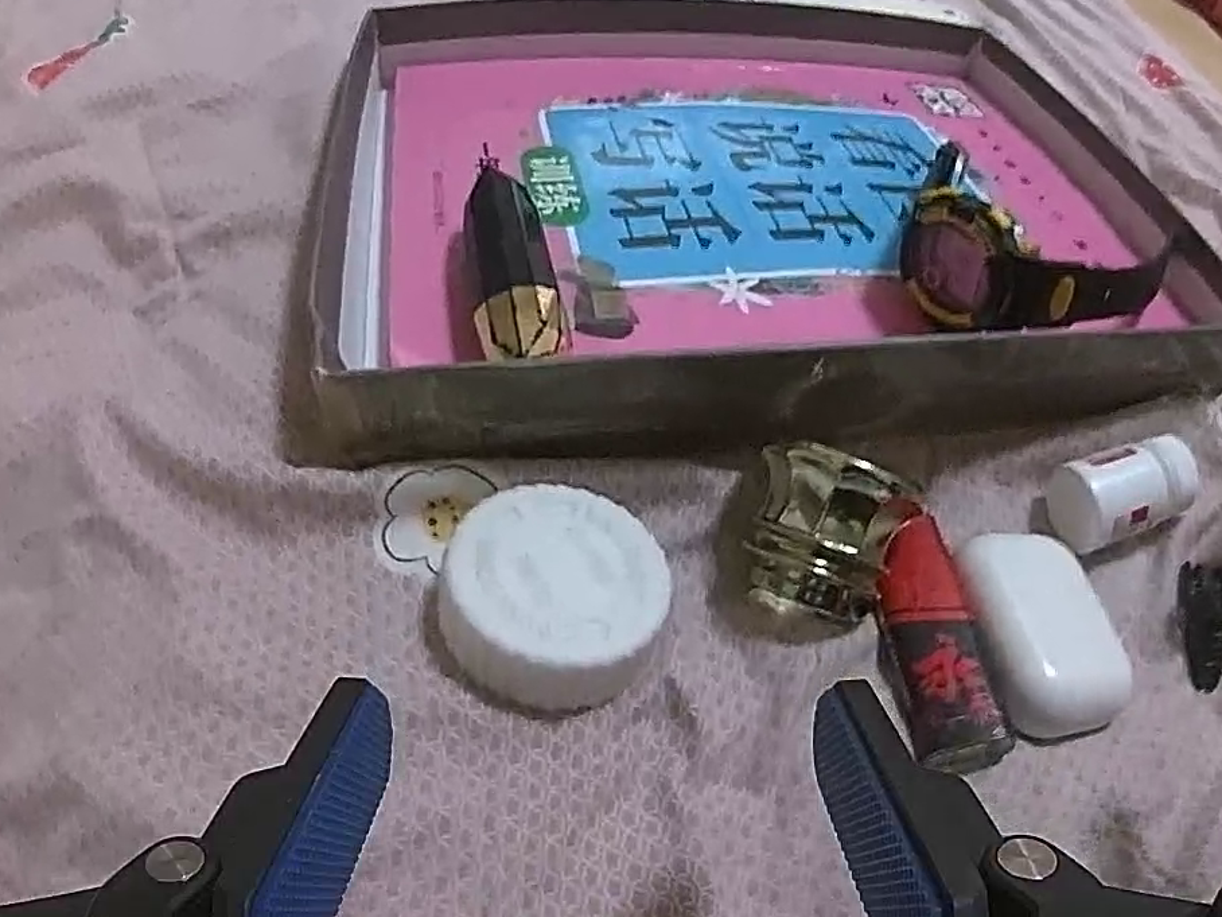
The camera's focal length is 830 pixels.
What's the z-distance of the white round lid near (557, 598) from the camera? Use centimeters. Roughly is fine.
17 centimeters
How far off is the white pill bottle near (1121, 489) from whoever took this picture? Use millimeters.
206 millimeters
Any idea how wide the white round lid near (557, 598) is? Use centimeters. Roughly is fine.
5 centimeters
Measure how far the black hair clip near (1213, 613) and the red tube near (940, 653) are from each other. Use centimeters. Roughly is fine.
9 centimeters
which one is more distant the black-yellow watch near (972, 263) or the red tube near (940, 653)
the black-yellow watch
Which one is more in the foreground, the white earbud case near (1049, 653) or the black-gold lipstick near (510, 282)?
the white earbud case
